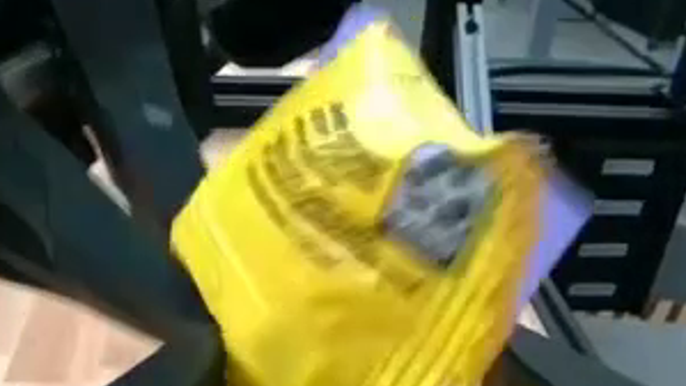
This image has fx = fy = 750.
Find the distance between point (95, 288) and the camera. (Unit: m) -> ~0.11 m
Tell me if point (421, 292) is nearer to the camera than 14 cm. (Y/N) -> Y
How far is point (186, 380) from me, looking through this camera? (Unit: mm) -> ~81 mm
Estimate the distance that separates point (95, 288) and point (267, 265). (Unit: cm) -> ~3 cm
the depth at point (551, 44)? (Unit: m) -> ~3.57 m
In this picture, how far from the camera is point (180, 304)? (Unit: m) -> ~0.11 m
